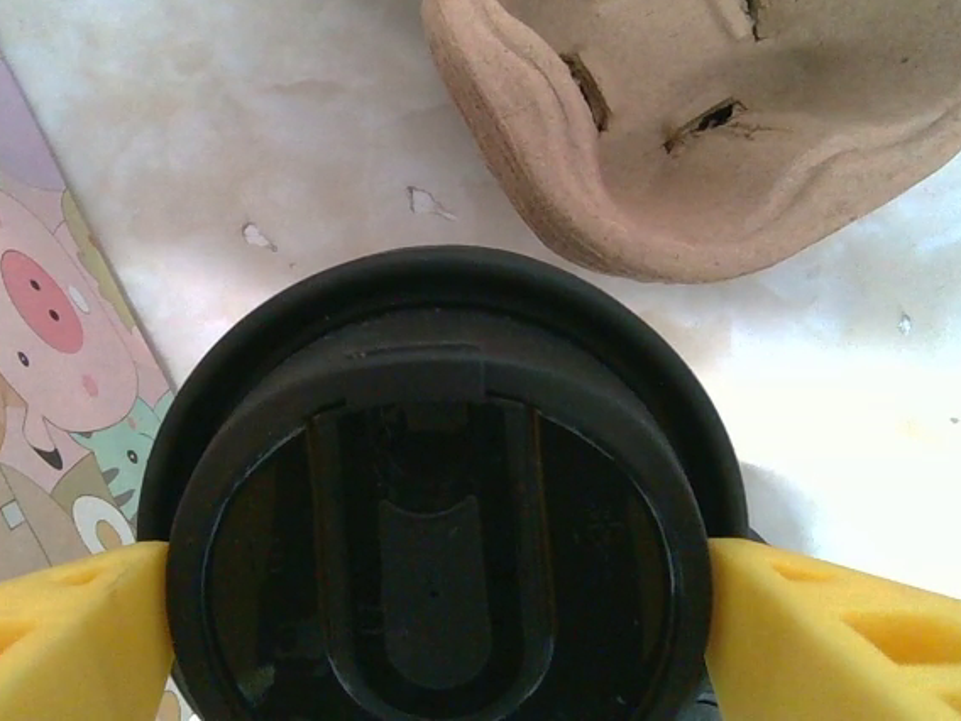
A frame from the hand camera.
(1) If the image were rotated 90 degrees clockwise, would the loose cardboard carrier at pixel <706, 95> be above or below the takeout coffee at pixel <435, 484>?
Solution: below
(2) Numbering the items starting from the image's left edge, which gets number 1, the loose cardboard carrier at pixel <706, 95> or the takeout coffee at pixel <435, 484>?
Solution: the takeout coffee
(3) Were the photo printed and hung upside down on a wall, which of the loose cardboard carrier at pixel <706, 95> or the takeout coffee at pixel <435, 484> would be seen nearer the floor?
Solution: the loose cardboard carrier
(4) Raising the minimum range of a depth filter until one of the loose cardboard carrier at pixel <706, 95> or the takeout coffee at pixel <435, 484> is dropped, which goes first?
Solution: the takeout coffee
